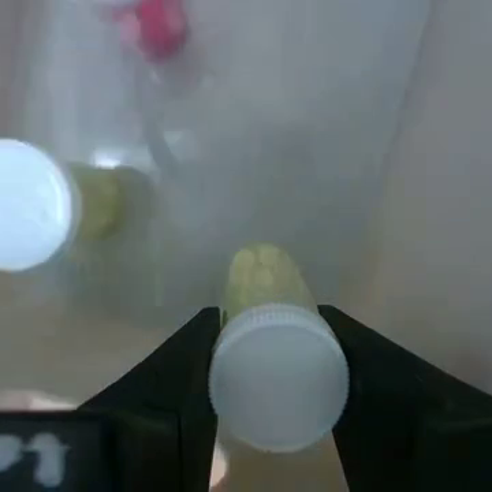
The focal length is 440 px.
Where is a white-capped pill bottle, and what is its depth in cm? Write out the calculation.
Position in the image: (278, 376)
Opposite edges: (217, 339), (346, 362)
Apparent size = sqrt((346 - 217)**2 + (362 - 339)**2) = 131 px
True size ~ 2.4 cm
Distance = focal length * true size / apparent size = 440 * 2.4 / 131 = 8.1 cm
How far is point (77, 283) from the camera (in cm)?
16.1
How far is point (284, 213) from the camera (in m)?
0.157
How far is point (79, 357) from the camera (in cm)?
16.5
